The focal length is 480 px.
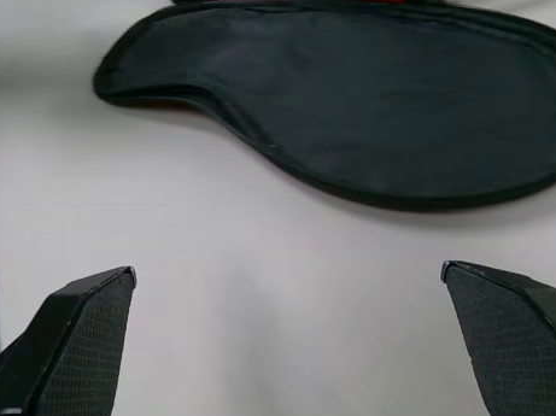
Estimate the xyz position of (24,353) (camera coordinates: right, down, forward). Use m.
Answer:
(-0.035, 0.020, 0.062)

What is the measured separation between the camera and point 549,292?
80 millimetres

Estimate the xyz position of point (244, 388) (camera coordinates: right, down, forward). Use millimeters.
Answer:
(-12, 64, 164)

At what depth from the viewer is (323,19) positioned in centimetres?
30.3

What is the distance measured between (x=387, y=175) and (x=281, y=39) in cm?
12.6

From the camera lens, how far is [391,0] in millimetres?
303

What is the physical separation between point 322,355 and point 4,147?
225 mm

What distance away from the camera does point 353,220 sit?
8.33 inches

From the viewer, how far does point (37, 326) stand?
0.221 ft

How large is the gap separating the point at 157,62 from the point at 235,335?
18.7 centimetres

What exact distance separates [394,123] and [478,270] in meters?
0.156

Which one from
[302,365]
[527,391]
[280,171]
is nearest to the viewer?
[527,391]

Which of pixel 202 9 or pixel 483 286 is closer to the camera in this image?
pixel 483 286

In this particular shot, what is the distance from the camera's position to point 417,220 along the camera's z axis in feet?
0.681

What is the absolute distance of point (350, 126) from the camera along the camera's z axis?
0.791 feet

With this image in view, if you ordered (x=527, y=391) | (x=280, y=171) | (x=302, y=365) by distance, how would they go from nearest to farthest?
1. (x=527, y=391)
2. (x=302, y=365)
3. (x=280, y=171)

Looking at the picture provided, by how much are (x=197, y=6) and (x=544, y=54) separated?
0.688 ft

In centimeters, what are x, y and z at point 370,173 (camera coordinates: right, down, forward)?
(4.2, -1.5, 21.9)

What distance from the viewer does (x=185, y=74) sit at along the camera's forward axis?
0.275 m

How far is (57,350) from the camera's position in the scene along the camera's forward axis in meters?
0.062

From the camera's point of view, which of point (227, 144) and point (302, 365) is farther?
point (227, 144)

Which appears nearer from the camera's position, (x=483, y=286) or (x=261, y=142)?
(x=483, y=286)

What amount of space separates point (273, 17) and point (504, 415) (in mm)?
279
